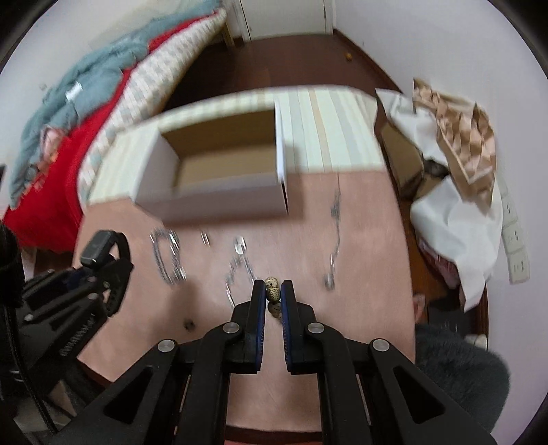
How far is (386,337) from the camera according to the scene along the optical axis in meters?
0.185

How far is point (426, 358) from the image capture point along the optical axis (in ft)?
0.593

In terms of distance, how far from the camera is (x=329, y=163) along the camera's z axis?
0.883ft

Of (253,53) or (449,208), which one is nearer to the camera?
(449,208)

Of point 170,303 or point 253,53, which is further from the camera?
point 253,53

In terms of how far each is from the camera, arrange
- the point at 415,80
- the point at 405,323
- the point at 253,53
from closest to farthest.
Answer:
the point at 405,323
the point at 415,80
the point at 253,53

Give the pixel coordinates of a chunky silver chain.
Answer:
(167, 253)

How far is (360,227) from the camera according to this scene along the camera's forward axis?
23.3cm

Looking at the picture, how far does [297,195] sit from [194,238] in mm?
142

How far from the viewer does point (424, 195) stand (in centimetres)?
55.3

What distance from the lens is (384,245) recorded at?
8.72 inches

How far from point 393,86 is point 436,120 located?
60.6cm

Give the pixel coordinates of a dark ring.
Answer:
(187,323)

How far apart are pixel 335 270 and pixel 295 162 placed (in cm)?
15.2

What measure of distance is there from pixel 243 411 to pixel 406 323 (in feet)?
0.693

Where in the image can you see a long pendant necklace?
(335, 212)

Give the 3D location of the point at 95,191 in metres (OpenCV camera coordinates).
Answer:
(-0.395, -0.091, 0.340)

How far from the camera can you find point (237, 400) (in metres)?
0.181

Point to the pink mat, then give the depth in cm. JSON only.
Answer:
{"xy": [363, 274], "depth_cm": 21.5}

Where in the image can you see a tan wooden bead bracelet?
[273,294]

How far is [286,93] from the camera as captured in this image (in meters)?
0.341

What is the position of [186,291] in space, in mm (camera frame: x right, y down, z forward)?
(-105, 72, 236)
